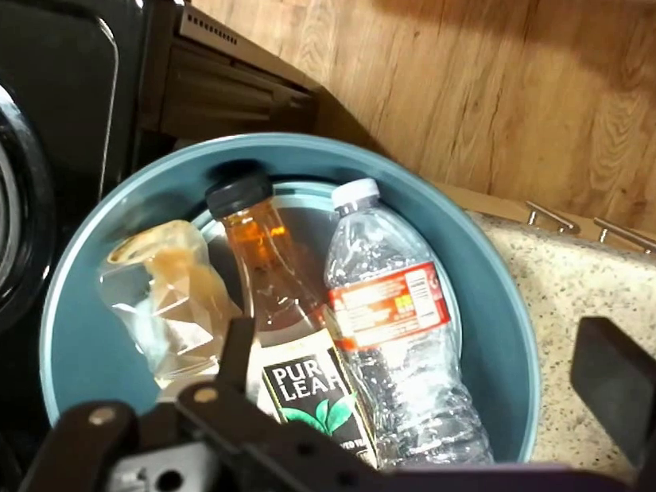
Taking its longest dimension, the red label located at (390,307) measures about 2.3 inches.
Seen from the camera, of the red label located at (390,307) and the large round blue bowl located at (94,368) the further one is the large round blue bowl.
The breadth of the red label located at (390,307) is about 1.4 inches.
